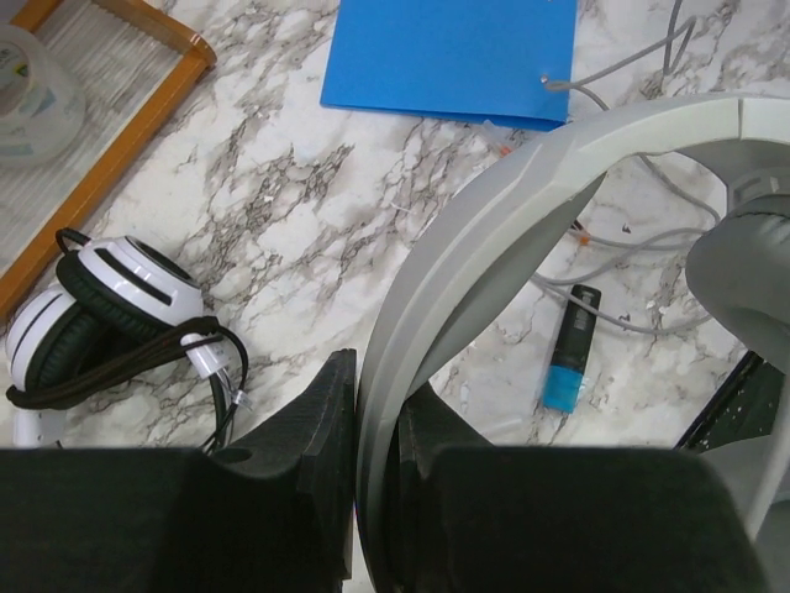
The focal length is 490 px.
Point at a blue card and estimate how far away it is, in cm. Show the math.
Pixel: (467, 61)
Endpoints: (332, 45), (570, 66)
Size in pixels = sqrt((570 - 332)**2 + (66 - 45)**2) = 239 px
Real size ~ 22.6 cm
Distance from the camera = focal length * real size / size in pixels = 490 * 22.6 / 239 = 46.3 cm
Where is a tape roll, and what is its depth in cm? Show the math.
Pixel: (42, 99)
Endpoints: (42, 45), (42, 162)
Size in pixels = 162 - 45 = 117 px
Real size ~ 9.8 cm
Distance from the camera = focal length * real size / size in pixels = 490 * 9.8 / 117 = 41.0 cm
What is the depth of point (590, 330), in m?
0.40
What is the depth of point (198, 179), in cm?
44.7
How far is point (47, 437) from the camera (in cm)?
35.4
